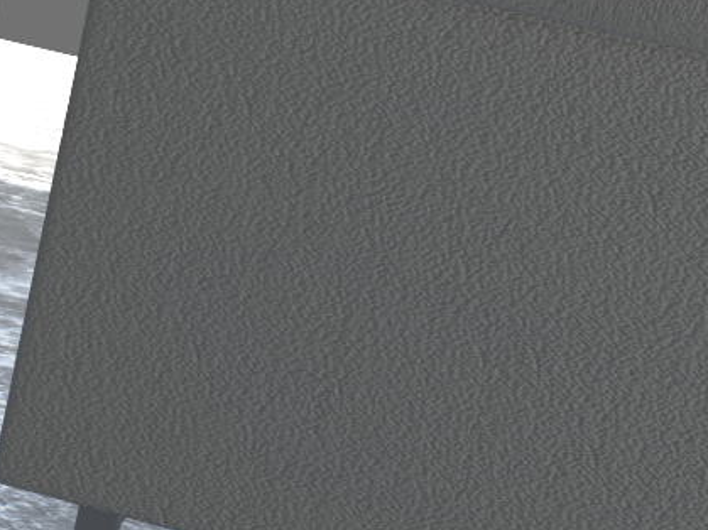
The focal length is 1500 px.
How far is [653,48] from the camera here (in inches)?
41.3

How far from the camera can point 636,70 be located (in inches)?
41.4

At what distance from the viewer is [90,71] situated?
3.64 feet

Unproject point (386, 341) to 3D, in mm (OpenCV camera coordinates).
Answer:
(24, 55, 1106)

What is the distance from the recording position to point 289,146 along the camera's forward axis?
1.10 m

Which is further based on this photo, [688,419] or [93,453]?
[93,453]

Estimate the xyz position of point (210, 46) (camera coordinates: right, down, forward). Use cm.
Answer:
(-11, -16, 109)

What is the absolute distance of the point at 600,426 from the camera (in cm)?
109

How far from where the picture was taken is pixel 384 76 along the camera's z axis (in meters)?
1.08

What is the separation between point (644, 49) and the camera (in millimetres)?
1048

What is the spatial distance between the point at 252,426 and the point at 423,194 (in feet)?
0.71

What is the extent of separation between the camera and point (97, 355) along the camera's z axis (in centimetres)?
114

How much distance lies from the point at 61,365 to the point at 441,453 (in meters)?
0.29

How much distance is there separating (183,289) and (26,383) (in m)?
0.14

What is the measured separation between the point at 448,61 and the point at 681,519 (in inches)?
14.5

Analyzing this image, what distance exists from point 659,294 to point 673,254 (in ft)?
0.10

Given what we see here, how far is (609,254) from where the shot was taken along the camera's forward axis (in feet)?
3.52

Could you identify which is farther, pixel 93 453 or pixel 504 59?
pixel 93 453

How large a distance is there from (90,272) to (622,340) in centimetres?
40

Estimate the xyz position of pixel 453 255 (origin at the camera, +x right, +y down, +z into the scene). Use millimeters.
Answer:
(72, -7, 1091)
